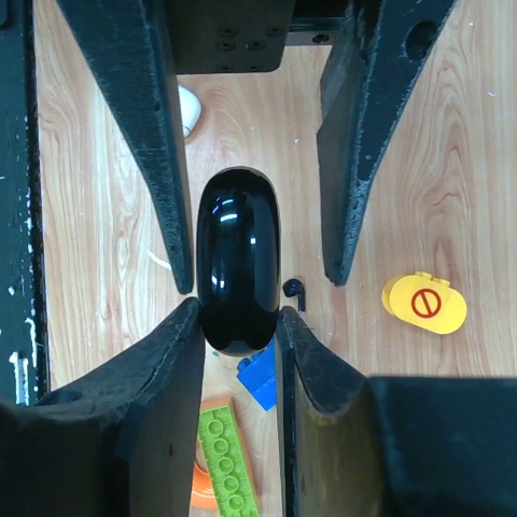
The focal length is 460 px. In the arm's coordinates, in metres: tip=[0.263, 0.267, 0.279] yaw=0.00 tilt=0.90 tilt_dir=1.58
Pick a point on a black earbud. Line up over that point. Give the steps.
Black earbud: at (293, 289)
Where the gripper would land: (239, 311)
Error right in the image ≈ 0.033 m
Error up in the image ≈ -0.004 m
Image right, in the arm's axes = (cos(yaw), sin(yaw)) = (cos(0.00), sin(0.00)) = (1.000, 0.000)
Image up, in the arm's axes = (-sin(yaw), cos(yaw)) = (0.000, 1.000)
Move = error right × image right + error up × image up = 0.033 × (1.000, 0.000) + (-0.004) × (0.000, 1.000) = (0.033, -0.004) m
Goal = tip + move = (0.263, 0.267) + (0.033, -0.004) = (0.296, 0.263) m
Length of the move = √(0.033² + (-0.004)²) = 0.033 m
Lined up to begin with (within 0.02 m)? 0.033 ≥ 0.02, so no
